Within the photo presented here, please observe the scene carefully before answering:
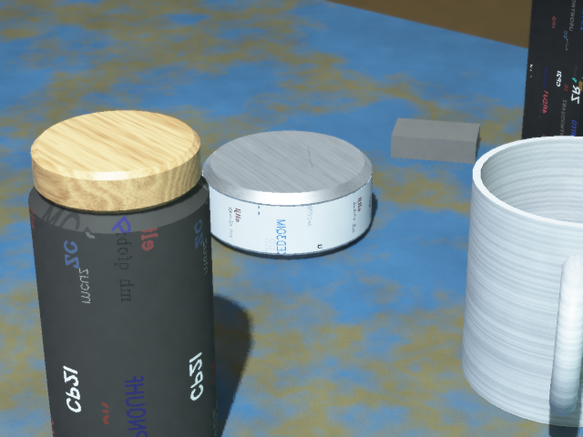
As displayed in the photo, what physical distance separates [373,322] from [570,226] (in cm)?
13.4

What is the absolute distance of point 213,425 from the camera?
0.498m

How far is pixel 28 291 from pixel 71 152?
0.614ft

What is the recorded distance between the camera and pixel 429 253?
0.649m

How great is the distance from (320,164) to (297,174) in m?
0.016

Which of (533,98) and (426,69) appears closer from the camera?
(533,98)

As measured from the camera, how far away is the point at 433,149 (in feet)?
2.446

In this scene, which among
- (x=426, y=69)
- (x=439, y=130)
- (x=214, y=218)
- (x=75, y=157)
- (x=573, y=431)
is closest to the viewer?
(x=75, y=157)

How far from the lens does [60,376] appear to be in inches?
18.57

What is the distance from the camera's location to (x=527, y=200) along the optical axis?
22.20 inches

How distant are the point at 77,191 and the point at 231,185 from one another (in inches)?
8.24

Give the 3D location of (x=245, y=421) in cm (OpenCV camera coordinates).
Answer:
(-1.8, 8.0, 52.3)

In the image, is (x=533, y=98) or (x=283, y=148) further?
(x=283, y=148)

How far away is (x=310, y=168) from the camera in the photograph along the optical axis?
25.76 inches

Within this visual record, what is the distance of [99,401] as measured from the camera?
0.466m

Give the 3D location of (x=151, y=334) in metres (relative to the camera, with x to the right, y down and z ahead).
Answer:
(-0.048, 0.040, 0.456)

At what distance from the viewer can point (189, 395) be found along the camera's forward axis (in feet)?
1.563
